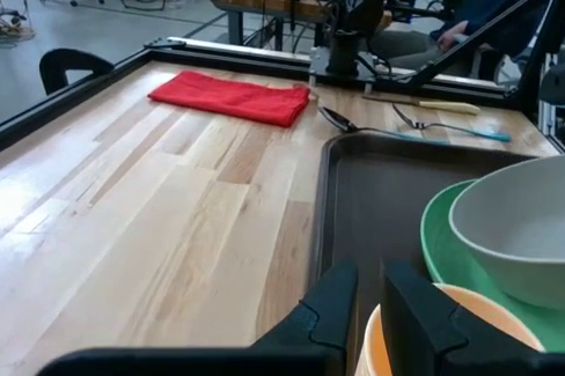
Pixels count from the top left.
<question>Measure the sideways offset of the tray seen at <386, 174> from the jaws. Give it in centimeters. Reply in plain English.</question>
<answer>Measured sideways from the fingers, the position of the tray seen at <386, 174> is 4.9 cm right.</answer>
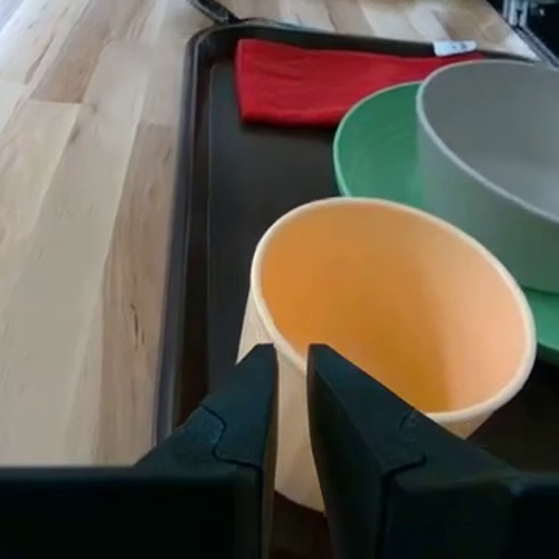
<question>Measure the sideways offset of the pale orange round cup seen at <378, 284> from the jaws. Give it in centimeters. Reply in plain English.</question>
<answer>Measured sideways from the fingers, the position of the pale orange round cup seen at <378, 284> is 3.8 cm right.</answer>
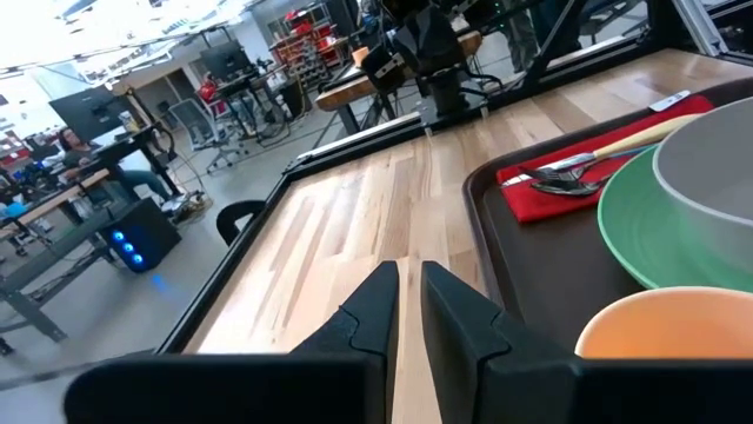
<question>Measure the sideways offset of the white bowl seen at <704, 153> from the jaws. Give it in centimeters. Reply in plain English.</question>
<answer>Measured sideways from the fingers, the position of the white bowl seen at <704, 153> is 23.2 cm right.</answer>
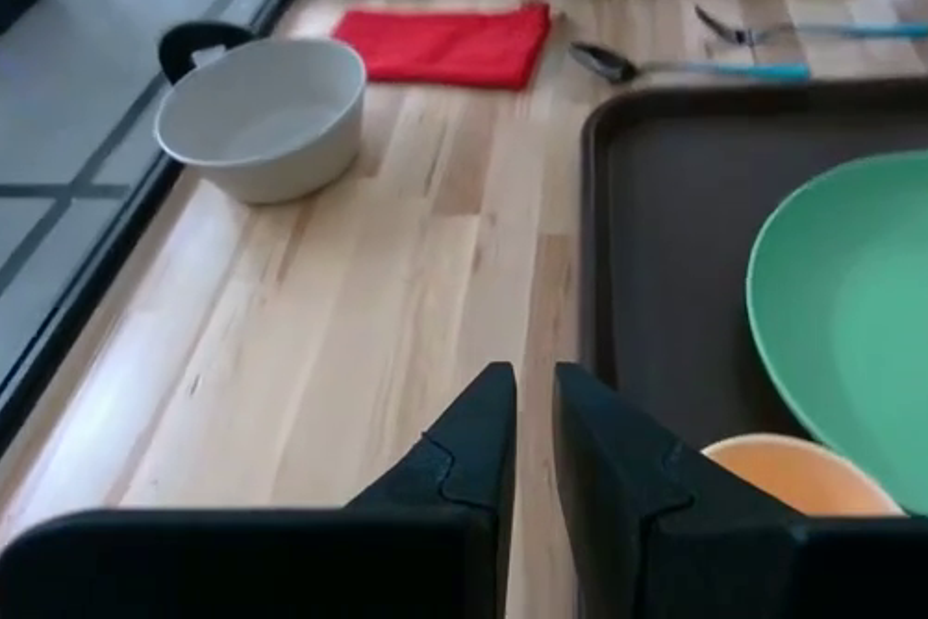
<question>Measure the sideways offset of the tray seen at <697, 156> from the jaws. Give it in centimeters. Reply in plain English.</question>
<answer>Measured sideways from the fingers, the position of the tray seen at <697, 156> is 15.4 cm right.</answer>
